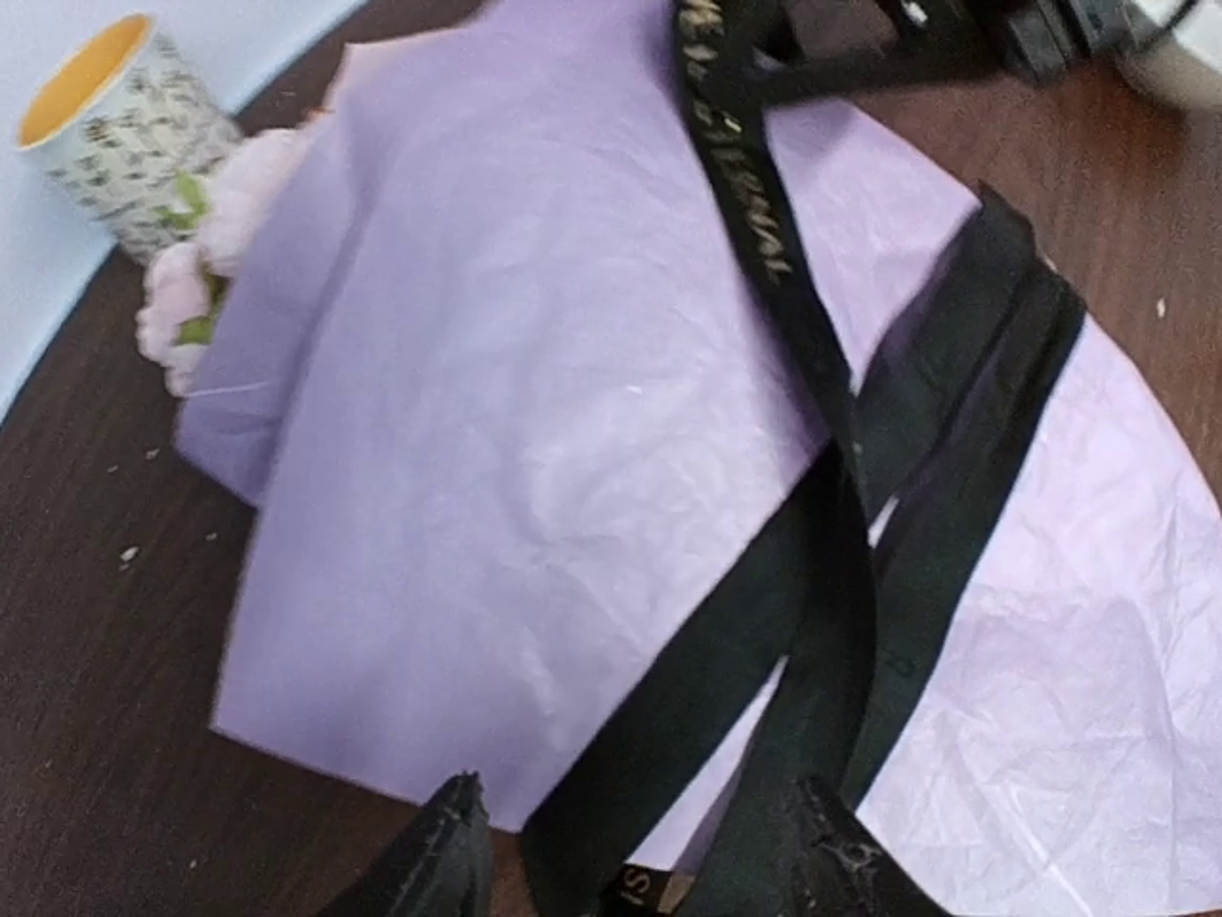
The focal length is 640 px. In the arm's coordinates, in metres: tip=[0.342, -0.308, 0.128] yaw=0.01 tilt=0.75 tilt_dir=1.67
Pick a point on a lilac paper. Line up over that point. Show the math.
Lilac paper: at (497, 440)
Spot straight below the gripper: (651, 769)
Error right in the picture: about -0.035 m
Error up in the picture: about 0.077 m
Picture right, in the arm's axes = (cos(yaw), sin(yaw)) = (cos(0.01), sin(0.01)) = (1.000, 0.010)
Picture up, in the arm's axes = (-sin(yaw), cos(yaw)) = (-0.010, 1.000)
Move = error right * picture right + error up * picture up = -0.035 * (1.000, 0.010) + 0.077 * (-0.010, 1.000) = (-0.036, 0.077) m
New position = tip + move = (0.342, -0.308) + (-0.036, 0.077) = (0.306, -0.231) m
Length of the move = sqrt((-0.036)^2 + 0.077^2) = 0.085 m
Lined up already (within 0.02 m)? 0.085 >= 0.02, so no
